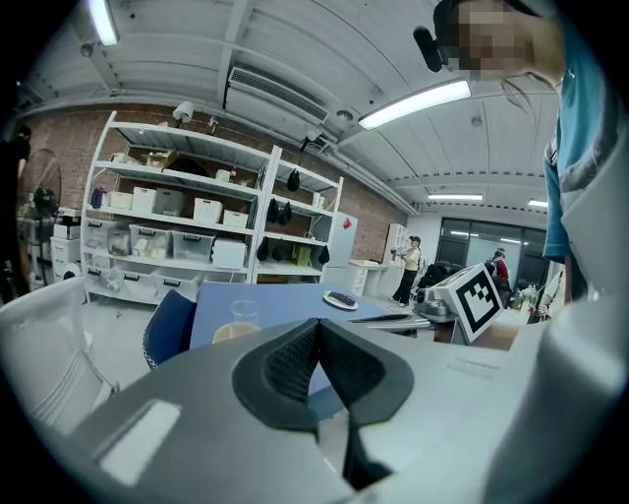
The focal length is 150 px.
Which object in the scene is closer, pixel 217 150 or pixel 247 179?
pixel 217 150

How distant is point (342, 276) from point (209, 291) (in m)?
2.100

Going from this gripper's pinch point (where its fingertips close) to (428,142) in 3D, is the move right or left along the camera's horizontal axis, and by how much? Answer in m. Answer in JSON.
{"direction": "right", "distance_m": 1.699}

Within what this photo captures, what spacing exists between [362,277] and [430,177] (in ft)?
8.513

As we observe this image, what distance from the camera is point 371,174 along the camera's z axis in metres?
2.600

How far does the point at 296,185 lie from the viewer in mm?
1590

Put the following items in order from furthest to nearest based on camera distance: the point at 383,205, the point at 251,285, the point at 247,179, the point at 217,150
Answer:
the point at 383,205 → the point at 247,179 → the point at 217,150 → the point at 251,285

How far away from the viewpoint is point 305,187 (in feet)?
7.656

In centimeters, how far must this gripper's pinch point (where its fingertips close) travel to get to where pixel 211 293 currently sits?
60.0

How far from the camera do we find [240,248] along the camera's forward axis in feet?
4.453

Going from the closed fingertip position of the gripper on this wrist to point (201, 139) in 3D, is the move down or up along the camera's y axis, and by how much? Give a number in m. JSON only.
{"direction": "up", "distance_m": 1.104}

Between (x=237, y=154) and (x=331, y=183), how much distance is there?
1229 millimetres

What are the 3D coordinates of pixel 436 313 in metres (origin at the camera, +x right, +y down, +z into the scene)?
(0.137, 0.073, 0.134)

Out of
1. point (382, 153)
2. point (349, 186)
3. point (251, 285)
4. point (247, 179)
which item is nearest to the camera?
point (251, 285)

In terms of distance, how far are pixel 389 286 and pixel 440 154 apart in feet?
9.677

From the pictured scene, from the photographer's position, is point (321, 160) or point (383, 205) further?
point (383, 205)

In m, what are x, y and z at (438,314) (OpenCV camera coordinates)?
(0.138, 0.074, 0.131)

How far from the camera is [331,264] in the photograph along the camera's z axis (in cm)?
222.5

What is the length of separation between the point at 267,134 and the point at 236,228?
1.618 meters

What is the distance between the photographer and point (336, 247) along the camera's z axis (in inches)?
87.25

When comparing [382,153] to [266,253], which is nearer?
[266,253]

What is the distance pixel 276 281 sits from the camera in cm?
224.7

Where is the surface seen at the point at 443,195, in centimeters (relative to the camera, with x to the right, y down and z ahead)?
(270.3, -114.3, 248.2)

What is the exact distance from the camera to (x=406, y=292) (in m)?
2.887

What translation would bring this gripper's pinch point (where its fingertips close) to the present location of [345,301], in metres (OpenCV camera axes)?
(0.132, 0.203, 0.581)

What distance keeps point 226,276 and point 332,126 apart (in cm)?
259.2

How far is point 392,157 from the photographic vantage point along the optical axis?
239.5 cm
